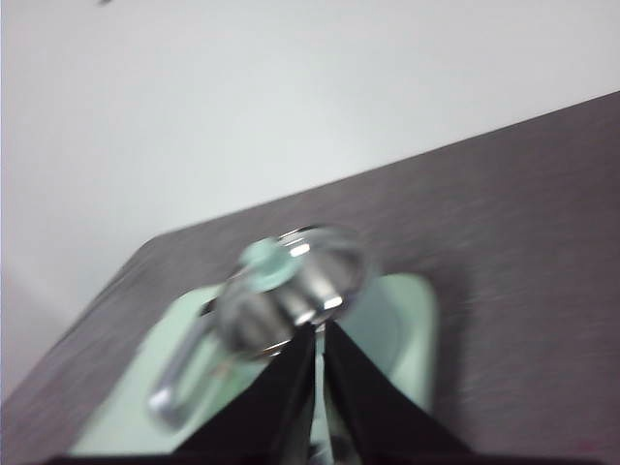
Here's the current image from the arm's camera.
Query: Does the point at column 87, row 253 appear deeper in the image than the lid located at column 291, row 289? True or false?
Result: True.
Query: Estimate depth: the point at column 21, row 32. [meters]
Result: 0.850 meters.
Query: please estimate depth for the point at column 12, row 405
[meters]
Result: 0.772 meters.
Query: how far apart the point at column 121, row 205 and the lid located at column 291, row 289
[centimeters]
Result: 84.6 centimeters.
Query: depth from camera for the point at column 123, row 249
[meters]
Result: 1.199 meters.
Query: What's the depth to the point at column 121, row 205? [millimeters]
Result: 1082 millimeters.
